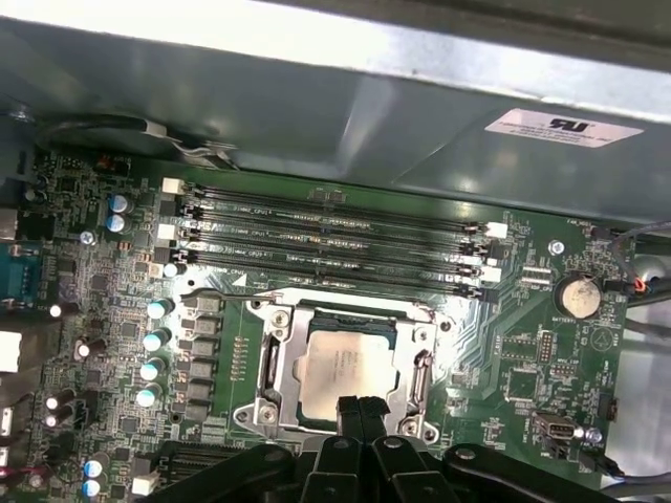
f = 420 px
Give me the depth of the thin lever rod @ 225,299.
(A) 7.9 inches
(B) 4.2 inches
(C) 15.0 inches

(A) 7.9 inches

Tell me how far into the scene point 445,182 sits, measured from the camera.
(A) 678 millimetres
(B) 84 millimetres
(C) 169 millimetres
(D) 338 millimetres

(C) 169 millimetres

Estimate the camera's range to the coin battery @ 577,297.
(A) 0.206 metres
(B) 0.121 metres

(A) 0.206 metres

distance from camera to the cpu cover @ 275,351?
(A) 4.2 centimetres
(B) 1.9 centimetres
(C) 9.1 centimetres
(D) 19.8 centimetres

(D) 19.8 centimetres

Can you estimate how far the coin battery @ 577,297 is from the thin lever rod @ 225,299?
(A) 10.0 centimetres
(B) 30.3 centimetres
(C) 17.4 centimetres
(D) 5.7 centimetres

(C) 17.4 centimetres

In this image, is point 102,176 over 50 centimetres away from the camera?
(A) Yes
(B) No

(B) No

